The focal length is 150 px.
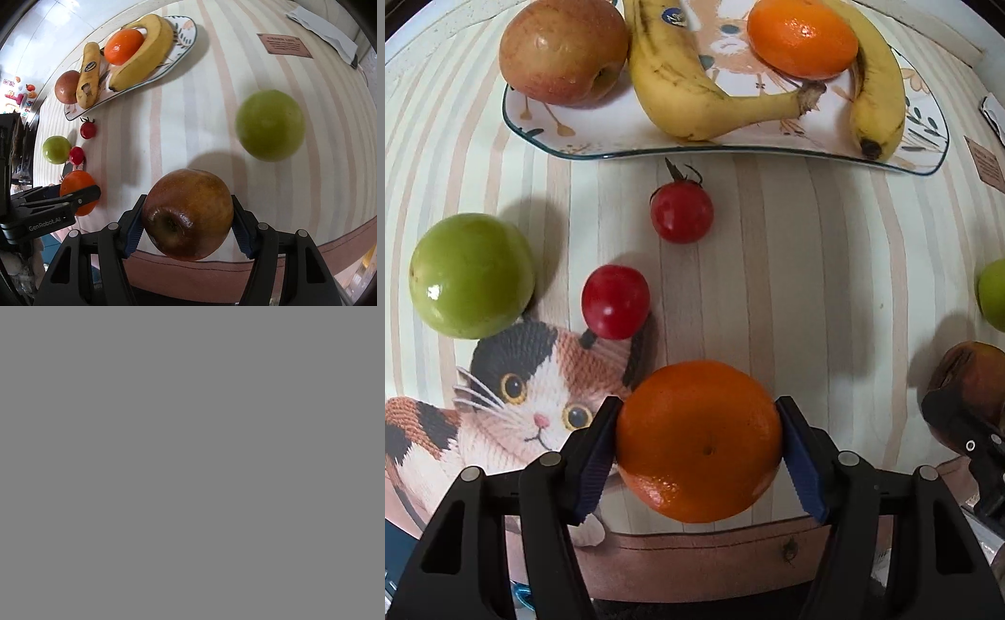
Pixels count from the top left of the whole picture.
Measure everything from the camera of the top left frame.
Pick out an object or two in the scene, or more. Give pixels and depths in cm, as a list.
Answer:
- bruised apple (188,215): 7.2 cm

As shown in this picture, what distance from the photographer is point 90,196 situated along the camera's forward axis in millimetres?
138

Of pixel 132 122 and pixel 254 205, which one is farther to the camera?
pixel 132 122

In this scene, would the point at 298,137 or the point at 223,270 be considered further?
the point at 223,270

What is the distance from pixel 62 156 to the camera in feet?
0.617

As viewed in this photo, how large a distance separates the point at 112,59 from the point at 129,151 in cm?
13.9

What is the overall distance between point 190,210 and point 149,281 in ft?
0.517

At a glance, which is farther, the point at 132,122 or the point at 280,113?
the point at 132,122

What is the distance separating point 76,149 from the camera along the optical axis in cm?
18.0

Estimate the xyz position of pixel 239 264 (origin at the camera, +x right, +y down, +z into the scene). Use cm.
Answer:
(5.2, 10.4, 11.2)

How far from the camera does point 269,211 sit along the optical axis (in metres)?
0.112

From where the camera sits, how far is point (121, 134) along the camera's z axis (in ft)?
0.562

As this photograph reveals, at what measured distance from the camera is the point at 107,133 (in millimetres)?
180

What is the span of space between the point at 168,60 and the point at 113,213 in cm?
20.8

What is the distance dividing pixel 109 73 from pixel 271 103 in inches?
9.89

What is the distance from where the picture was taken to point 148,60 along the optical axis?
0.442ft

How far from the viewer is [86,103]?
0.510 ft

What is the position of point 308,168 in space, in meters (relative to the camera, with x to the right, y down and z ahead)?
(0.116, 0.008, 0.103)
